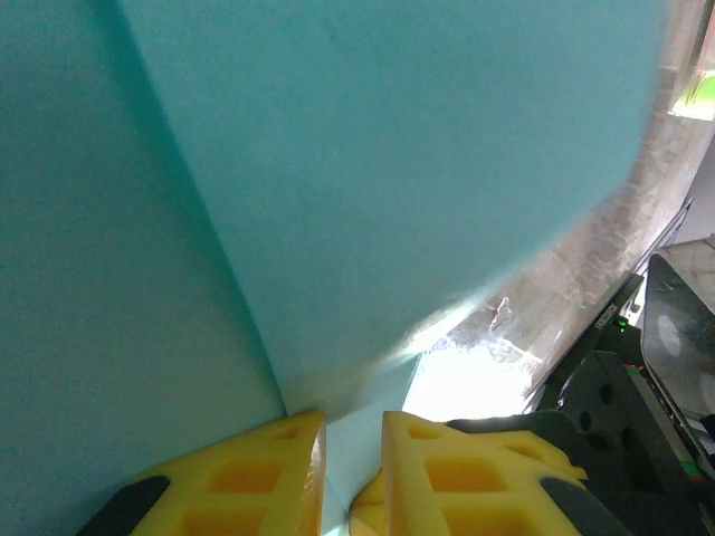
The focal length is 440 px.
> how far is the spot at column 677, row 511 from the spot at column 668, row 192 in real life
350 millimeters
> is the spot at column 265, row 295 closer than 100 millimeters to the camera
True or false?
True
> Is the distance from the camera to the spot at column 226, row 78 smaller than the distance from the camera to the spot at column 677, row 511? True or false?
True
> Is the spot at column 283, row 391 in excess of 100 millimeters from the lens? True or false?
False
